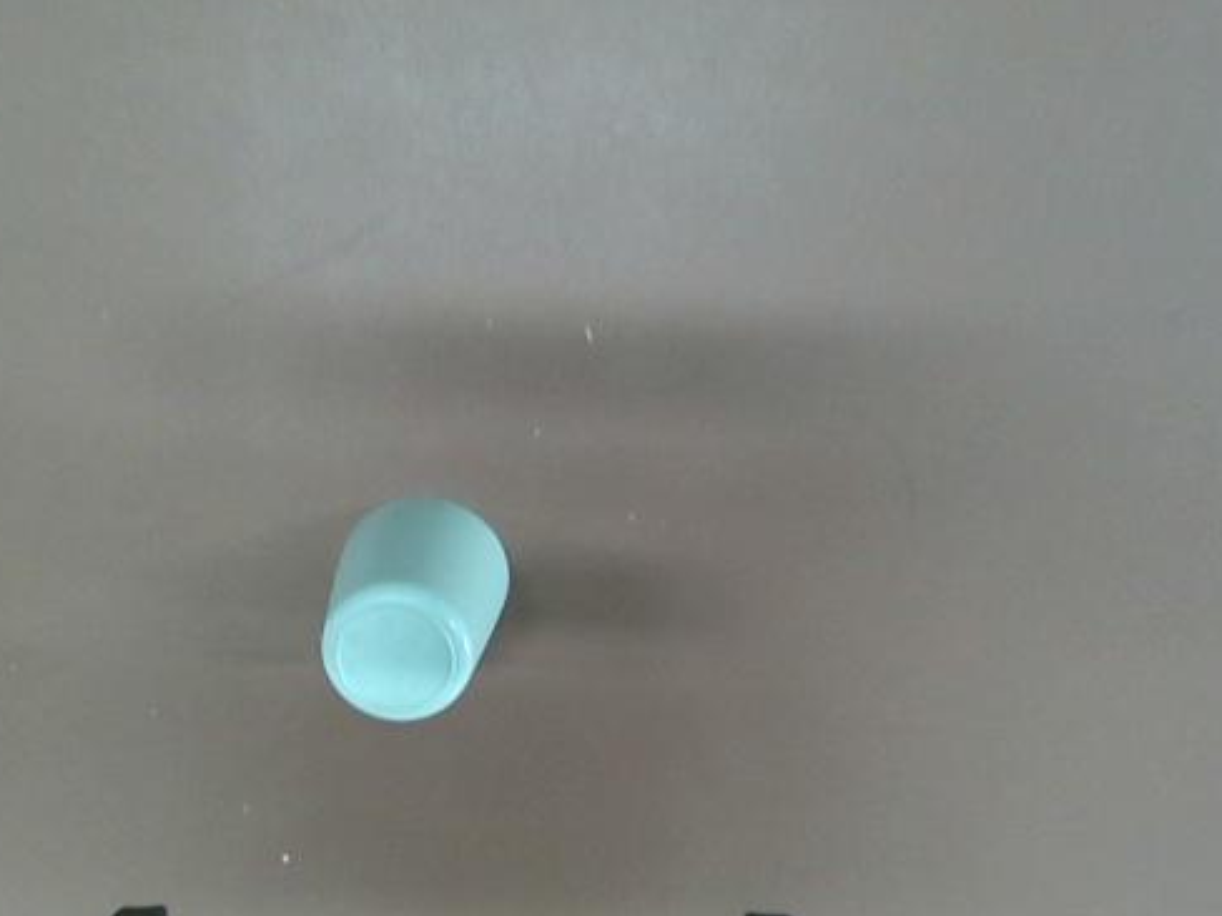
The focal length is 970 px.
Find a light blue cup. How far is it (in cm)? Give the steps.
Pixel: (420, 578)
Opposite edges: (335, 582), (490, 634)
Span in the image = sqrt((490 - 335)^2 + (634 - 582)^2) = 163 px
True span: about 6.2 cm
Distance from the camera = focal length * true span / span in the image = 970 * 6.2 / 163 = 36.9 cm
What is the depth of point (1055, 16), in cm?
35.0
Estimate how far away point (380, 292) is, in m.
0.39
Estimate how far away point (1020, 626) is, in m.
0.44
